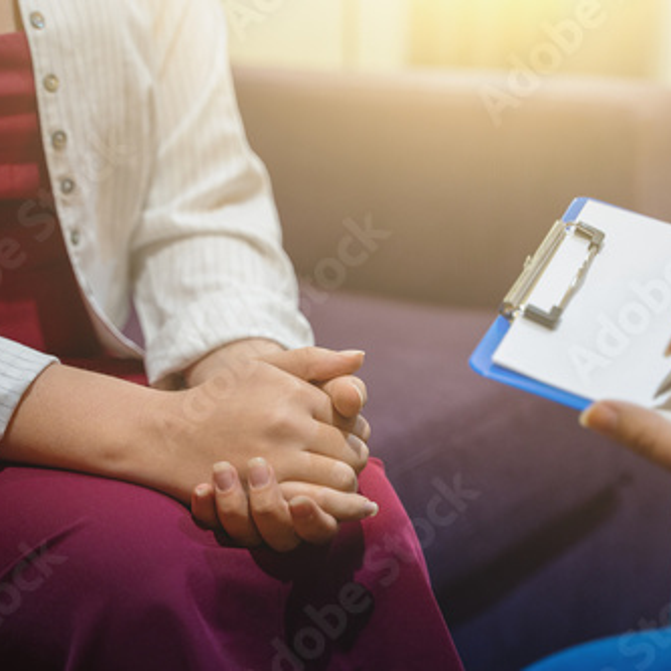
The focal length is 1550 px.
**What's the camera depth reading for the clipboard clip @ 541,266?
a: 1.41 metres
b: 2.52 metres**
a: 1.41 metres

